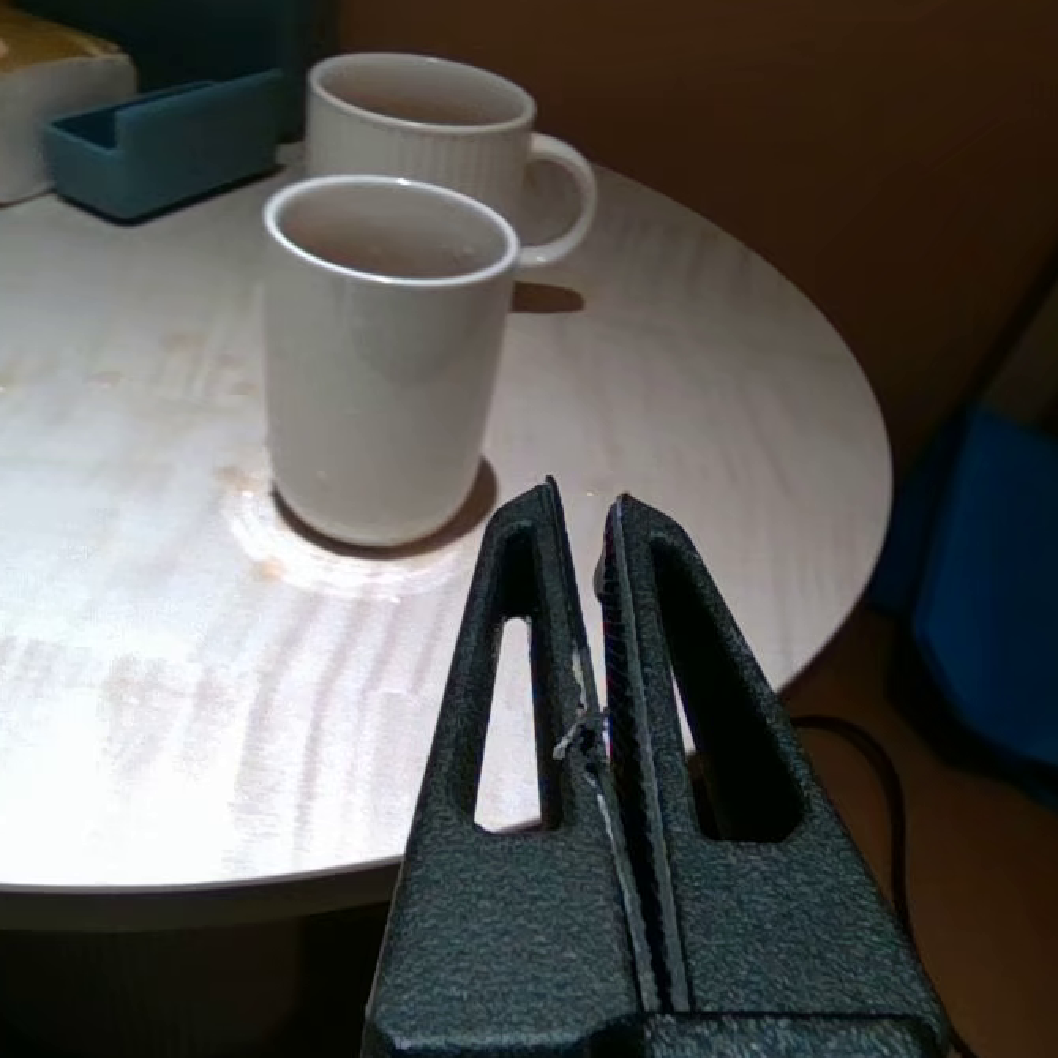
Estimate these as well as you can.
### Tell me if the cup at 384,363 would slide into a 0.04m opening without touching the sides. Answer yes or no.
No

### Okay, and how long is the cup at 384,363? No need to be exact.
~0.12m

